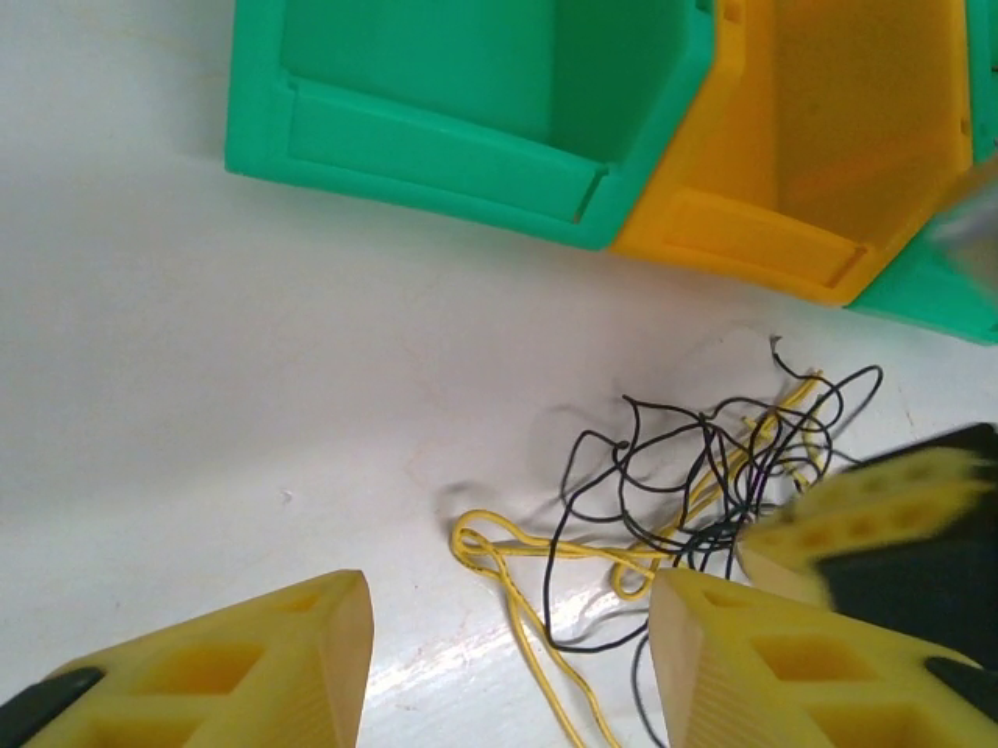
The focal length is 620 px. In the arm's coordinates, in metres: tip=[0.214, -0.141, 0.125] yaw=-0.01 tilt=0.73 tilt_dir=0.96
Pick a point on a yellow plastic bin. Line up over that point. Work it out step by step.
Yellow plastic bin: at (816, 151)
Where the gripper would land: (350, 528)
Offset right in the picture: about 0.192 m
Offset up in the picture: about 0.153 m
Picture right, in the arm's axes = (cos(yaw), sin(yaw)) = (cos(-0.01), sin(-0.01)) = (1.000, -0.010)
Picture up, in the arm's axes = (-sin(yaw), cos(yaw)) = (0.010, 1.000)
Move = offset right * picture right + offset up * picture up = 0.192 * (1.000, -0.010) + 0.153 * (0.010, 1.000) = (0.194, 0.151) m
New position = tip + move = (0.214, -0.141) + (0.194, 0.151) = (0.408, 0.010) m
Distance to move = sqrt(0.194^2 + 0.151^2) = 0.246 m
Lined up before moving (within 0.02 m)? 0.246 >= 0.02, so no
